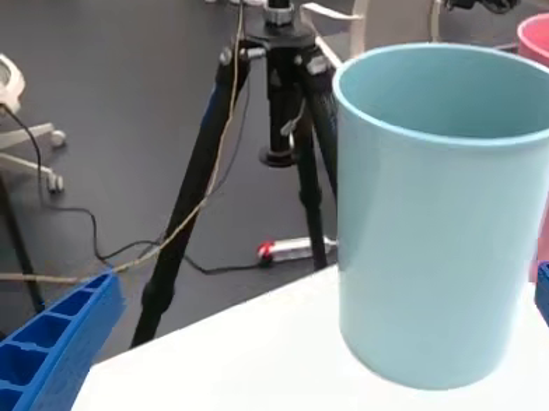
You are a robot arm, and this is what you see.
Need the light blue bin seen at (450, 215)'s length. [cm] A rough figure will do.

Estimated 27 cm.

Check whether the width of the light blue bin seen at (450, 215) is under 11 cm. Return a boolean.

False

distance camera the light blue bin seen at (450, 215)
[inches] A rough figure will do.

13 in.

